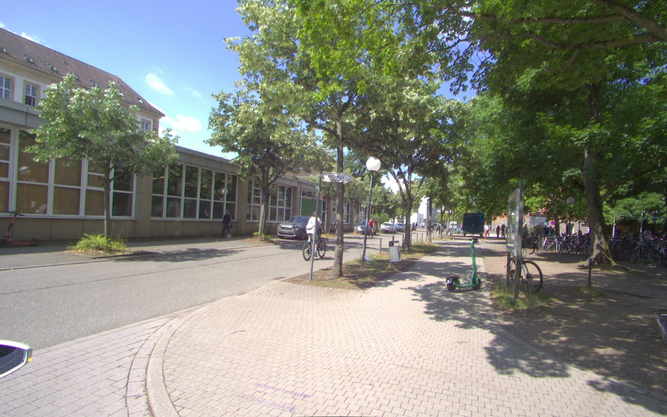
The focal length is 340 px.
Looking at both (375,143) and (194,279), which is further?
(375,143)

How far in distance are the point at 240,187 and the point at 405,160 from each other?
11.4 metres

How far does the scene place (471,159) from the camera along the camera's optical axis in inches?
640

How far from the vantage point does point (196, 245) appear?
16210mm

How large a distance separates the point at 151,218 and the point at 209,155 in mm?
5130

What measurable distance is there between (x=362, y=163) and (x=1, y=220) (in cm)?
6366

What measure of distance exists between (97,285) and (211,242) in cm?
1118

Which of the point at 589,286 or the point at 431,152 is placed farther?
the point at 431,152

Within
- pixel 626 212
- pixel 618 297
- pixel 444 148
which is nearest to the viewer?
pixel 618 297

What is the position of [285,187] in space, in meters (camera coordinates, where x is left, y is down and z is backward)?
(4.26, -2.33, -29.63)

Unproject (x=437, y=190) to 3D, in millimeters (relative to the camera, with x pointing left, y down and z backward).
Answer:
(-6176, -1415, -20373)

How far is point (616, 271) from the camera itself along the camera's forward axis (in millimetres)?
11619

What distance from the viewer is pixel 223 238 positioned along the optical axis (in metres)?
20.6

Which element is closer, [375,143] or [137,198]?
[375,143]

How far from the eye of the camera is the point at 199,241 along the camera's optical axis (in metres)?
18.1

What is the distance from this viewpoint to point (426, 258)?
15410 mm

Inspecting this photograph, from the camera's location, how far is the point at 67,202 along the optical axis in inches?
550

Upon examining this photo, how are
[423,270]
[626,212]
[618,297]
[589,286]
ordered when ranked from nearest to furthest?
[618,297] → [589,286] → [423,270] → [626,212]

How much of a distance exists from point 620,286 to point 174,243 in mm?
16803

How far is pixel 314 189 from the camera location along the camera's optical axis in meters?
33.7

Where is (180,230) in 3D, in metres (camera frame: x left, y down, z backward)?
(8.57, 0.84, -19.06)

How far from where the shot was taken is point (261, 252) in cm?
1523

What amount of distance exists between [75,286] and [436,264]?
1081cm
